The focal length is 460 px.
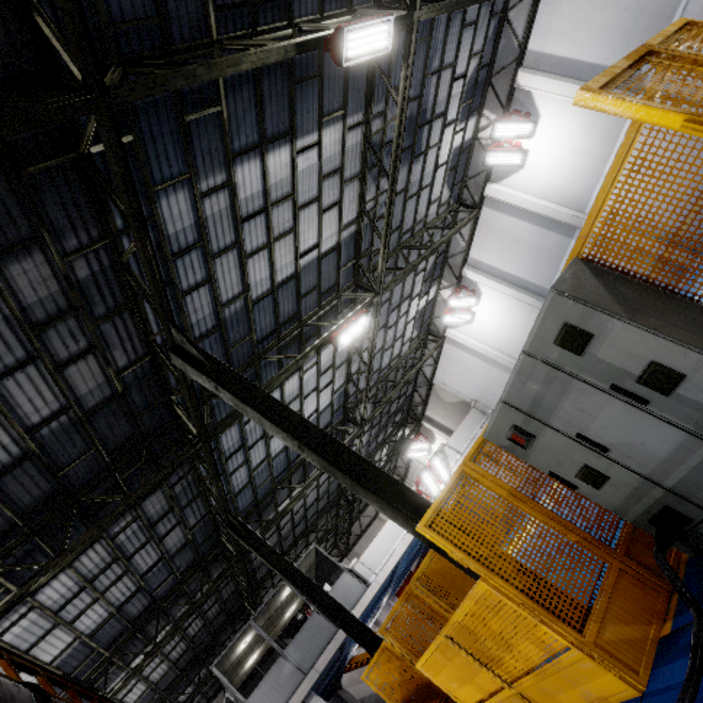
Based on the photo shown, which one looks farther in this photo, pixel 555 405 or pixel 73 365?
pixel 73 365

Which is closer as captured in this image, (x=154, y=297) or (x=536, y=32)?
(x=154, y=297)

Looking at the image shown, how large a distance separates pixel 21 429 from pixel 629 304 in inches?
373

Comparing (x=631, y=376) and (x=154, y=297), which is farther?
(x=154, y=297)

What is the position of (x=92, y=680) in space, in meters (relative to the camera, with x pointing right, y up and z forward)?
(-8.28, -10.50, 14.23)

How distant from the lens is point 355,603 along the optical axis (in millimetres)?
18644

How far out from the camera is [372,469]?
7.16 metres

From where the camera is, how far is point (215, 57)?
7.41 m

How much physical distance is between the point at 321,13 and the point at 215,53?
3366 mm

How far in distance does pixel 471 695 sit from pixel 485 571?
11.2ft

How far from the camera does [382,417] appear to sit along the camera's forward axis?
1059 inches

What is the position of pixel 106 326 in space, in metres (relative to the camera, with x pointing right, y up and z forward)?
(-4.69, 0.48, 8.82)

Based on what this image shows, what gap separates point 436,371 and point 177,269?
19.9 meters

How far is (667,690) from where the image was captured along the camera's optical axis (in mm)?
3539

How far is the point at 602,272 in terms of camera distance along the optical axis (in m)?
4.01

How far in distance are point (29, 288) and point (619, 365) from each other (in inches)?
322

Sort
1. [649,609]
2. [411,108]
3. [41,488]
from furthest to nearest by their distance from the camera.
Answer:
[411,108]
[41,488]
[649,609]

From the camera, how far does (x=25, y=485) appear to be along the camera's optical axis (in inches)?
351

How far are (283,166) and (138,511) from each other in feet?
31.4

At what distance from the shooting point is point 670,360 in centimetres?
353

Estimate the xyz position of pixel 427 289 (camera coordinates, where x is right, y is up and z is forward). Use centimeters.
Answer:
(372, 301, 2301)

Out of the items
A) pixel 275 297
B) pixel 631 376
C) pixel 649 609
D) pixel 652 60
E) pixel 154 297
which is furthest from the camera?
pixel 275 297

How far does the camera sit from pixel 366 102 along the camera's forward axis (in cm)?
1220
